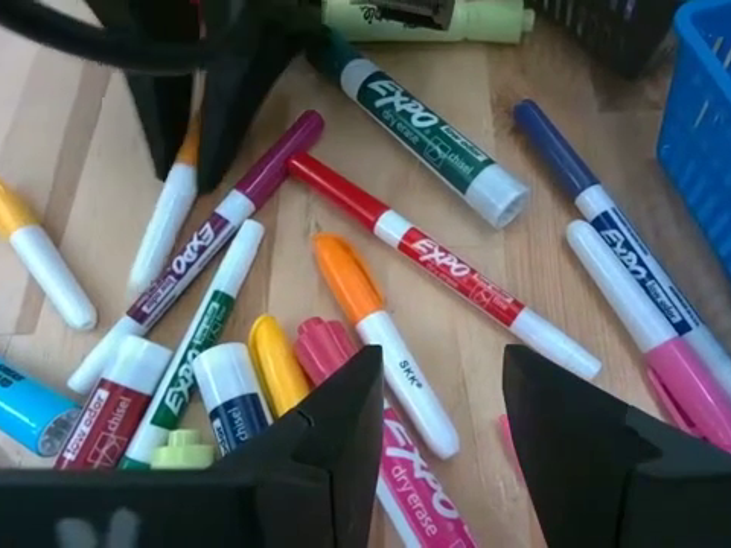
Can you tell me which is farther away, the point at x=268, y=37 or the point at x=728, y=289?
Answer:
Looks like the point at x=268, y=37.
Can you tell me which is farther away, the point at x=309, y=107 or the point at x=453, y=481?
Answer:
Looks like the point at x=309, y=107.
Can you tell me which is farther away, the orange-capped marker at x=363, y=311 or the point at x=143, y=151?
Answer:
Looks like the point at x=143, y=151.
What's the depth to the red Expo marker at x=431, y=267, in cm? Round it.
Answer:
Maybe 17 centimetres.
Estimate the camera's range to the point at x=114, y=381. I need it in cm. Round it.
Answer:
Its depth is about 16 centimetres.
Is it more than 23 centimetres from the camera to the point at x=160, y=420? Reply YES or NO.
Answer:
NO.
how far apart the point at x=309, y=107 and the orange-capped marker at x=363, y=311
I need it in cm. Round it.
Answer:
The distance is about 10 centimetres.
